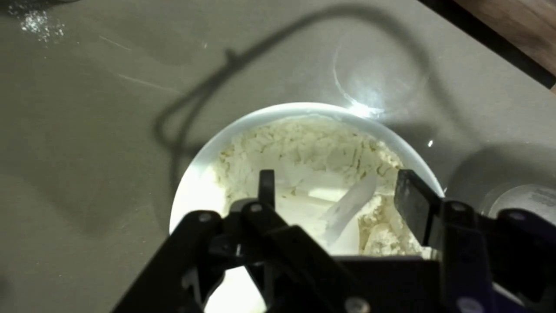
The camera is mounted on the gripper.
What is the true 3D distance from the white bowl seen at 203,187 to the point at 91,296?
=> It comes to 19.2cm.
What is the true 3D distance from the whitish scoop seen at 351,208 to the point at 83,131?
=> It comes to 24.2cm.
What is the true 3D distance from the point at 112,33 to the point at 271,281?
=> It comes to 26.4cm.
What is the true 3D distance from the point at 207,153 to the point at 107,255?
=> It comes to 17.1cm.
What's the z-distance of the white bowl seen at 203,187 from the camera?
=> It's 19.0cm away.
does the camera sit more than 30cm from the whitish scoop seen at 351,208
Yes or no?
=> no
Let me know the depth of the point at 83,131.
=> Approximately 28.2cm.
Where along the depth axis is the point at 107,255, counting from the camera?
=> The camera is 28.4cm from the point at 107,255.
